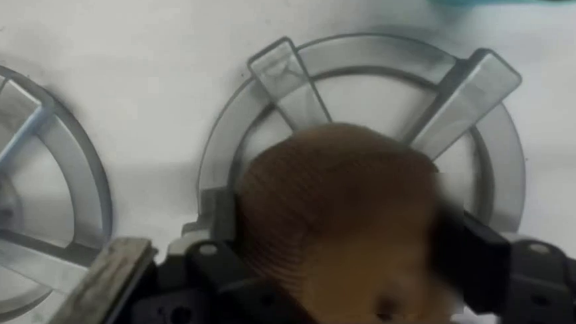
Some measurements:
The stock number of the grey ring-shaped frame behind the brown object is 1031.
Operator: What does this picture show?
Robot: It shows a blurry brown, rounded object close to the camera between dark gripper parts, with grey ring-shaped frames on a white surface behind it.
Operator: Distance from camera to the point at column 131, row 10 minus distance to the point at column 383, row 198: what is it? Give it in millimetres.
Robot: 55 mm
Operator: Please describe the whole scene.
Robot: A rounded brown object, lighter toward the bottom, sits close to the camera between black gripper parts. Behind it is a white surface with a grey ring that has raised bars, and part of a similar ring shows at the left. A bit of something teal is visible at the top right edge.
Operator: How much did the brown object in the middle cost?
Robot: I can't tell its price from the photo.
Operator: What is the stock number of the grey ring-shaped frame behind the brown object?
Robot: It is 1031.
